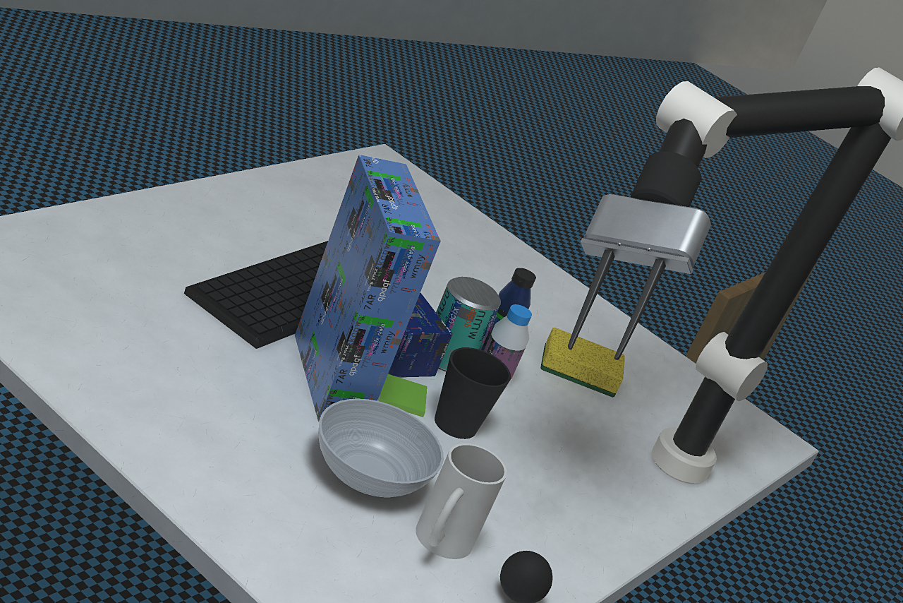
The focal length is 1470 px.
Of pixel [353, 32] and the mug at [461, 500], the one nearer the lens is the mug at [461, 500].
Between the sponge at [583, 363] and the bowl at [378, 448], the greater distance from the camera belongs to the sponge.
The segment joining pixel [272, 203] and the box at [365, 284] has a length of 0.54 meters.
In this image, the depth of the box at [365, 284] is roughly 1.66 meters.
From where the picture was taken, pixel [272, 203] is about 2.16 meters away.
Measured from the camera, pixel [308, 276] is 1.99 meters away.
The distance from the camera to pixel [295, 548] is 1.54 meters.
